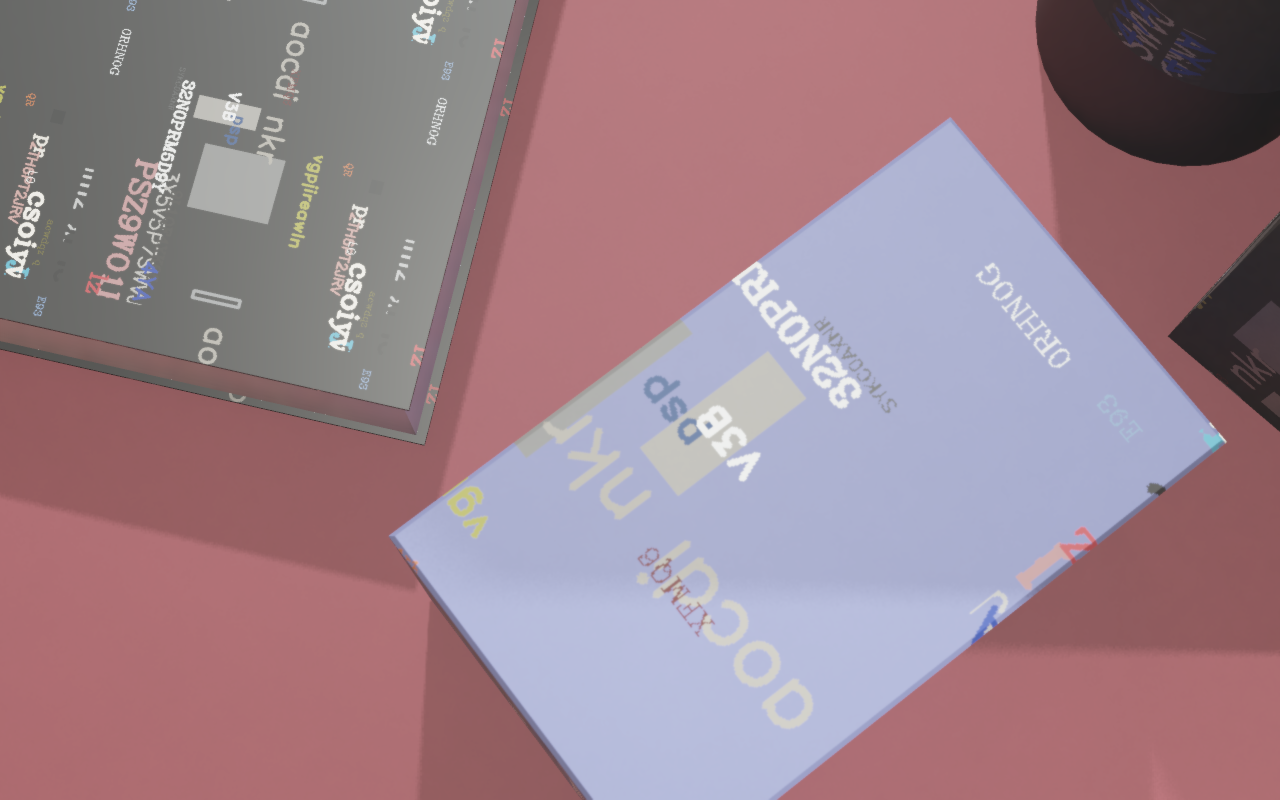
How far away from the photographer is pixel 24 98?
39.0cm

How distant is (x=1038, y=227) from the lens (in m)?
0.342

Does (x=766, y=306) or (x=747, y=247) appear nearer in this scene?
(x=766, y=306)

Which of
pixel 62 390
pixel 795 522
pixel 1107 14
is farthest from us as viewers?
pixel 62 390

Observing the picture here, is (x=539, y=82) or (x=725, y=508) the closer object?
(x=725, y=508)

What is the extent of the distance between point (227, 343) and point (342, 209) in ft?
0.107

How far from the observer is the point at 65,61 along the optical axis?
0.392 metres

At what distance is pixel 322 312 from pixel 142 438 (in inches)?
2.09

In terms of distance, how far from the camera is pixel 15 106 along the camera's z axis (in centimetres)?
39.0

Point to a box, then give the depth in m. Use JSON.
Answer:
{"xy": [806, 491], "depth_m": 0.331}

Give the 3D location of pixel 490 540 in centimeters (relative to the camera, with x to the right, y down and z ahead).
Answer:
(-2.4, 2.2, 32.9)

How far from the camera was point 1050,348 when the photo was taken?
1.106 ft

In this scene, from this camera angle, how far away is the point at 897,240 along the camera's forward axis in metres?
0.341

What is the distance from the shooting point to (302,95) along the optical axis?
1.282 ft

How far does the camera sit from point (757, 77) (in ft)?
1.398

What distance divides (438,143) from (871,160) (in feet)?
0.298

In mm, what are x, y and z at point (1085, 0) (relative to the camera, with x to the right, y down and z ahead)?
(84, -75, 391)

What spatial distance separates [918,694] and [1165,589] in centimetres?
5.2
